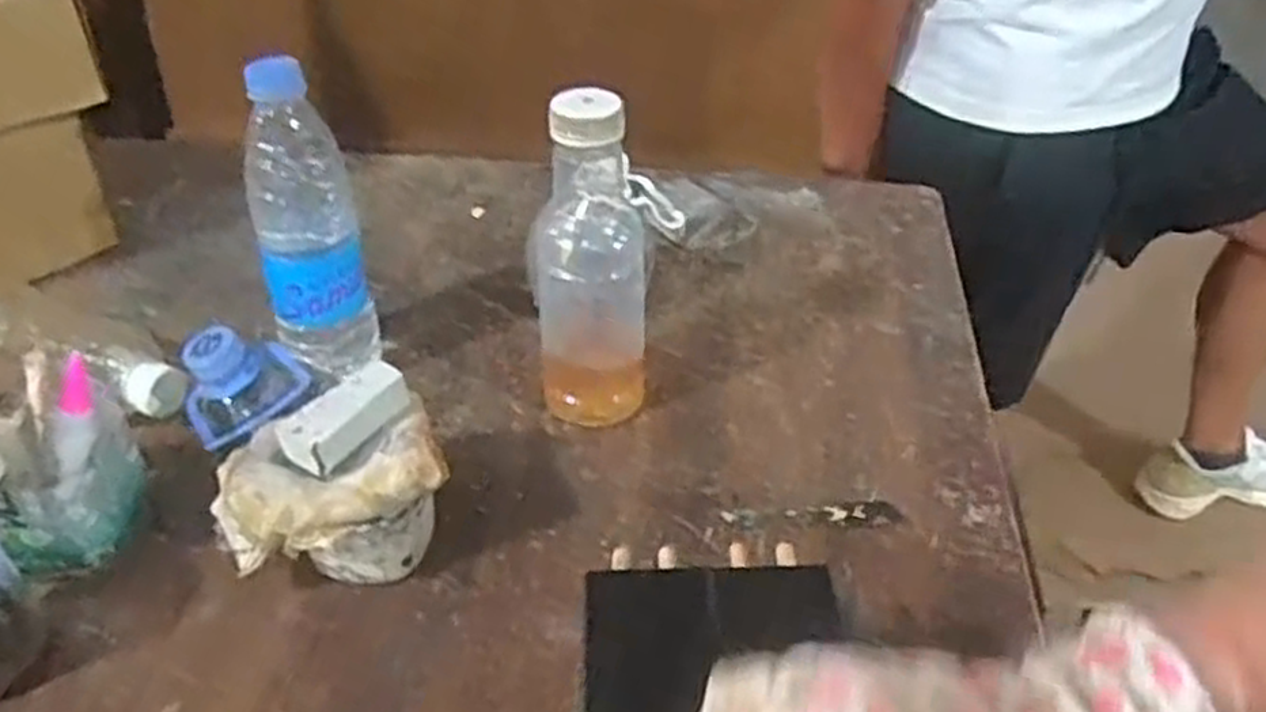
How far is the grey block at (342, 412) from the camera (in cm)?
53.7
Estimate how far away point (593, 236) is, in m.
0.592
